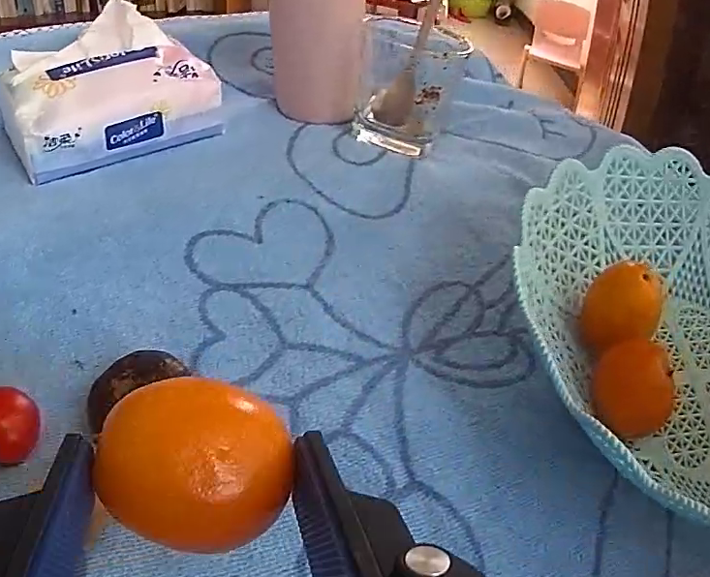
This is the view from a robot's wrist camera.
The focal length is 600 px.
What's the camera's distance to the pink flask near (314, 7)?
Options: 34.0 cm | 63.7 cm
34.0 cm
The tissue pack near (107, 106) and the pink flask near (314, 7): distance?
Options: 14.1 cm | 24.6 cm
14.1 cm
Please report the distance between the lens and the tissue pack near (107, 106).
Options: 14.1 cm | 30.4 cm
30.4 cm
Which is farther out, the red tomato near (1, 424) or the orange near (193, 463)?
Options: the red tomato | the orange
the red tomato
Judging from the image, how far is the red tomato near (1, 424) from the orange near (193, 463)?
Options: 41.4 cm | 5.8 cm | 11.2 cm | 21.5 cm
11.2 cm
